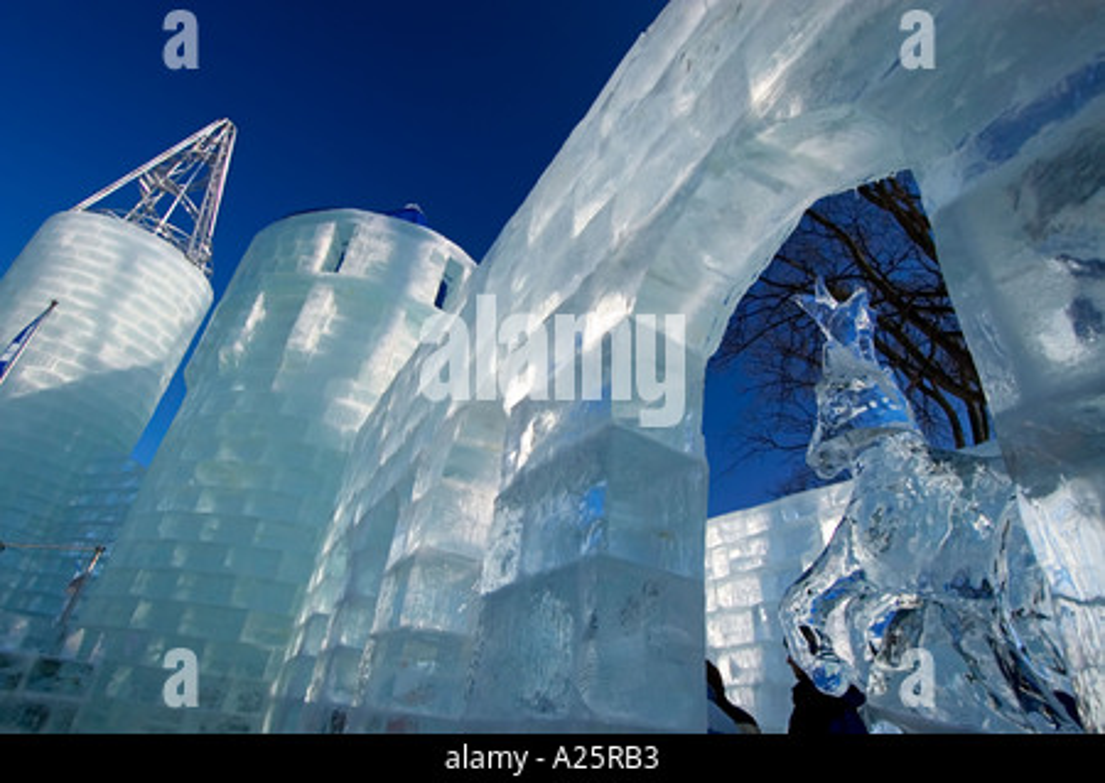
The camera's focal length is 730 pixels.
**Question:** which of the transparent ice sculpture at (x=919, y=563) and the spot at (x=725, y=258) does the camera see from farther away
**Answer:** The spot at (x=725, y=258) is deeper.

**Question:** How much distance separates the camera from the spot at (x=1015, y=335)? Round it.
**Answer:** About 198 cm from the camera.

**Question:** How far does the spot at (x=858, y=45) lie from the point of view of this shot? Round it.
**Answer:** Looks like 249 cm.

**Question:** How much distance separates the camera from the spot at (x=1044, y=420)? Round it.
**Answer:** Maybe 190 cm.

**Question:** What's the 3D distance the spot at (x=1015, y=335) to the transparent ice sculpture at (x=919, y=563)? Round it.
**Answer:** I get 91 cm.

